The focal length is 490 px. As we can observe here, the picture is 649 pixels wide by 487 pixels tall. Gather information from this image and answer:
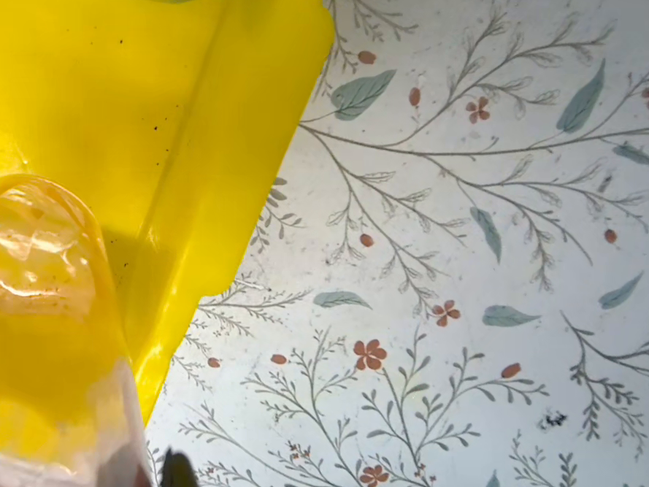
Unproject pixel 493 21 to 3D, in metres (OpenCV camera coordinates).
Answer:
(0.075, -0.100, 0.267)

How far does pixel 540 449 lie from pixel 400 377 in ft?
0.33

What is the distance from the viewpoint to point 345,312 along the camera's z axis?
0.960ft

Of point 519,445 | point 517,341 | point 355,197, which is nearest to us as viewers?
point 355,197

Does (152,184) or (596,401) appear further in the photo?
(596,401)

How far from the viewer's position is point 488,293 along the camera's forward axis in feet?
1.04

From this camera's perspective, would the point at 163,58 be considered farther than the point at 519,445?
No

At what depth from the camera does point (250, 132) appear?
14.7cm

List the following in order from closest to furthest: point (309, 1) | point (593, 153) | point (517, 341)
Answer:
point (309, 1) < point (593, 153) < point (517, 341)

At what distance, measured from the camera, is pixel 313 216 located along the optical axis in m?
0.27

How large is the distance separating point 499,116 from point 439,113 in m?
0.03

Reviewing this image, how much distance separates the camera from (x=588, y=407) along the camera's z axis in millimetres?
362

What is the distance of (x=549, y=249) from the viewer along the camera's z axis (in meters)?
0.32

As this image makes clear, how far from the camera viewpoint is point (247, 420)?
296 mm

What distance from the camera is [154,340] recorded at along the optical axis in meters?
0.16

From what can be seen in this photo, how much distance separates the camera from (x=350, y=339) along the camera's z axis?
0.30 metres

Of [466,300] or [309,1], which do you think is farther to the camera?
[466,300]

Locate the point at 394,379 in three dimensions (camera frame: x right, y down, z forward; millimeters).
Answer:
(34, 71, 316)

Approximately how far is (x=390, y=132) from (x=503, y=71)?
59mm

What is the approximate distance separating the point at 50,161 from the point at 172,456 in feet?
0.57

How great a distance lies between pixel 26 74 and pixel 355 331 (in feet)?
0.71

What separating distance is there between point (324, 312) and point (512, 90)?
0.455ft

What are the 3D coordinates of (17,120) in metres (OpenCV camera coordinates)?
(-0.141, -0.054, 0.198)
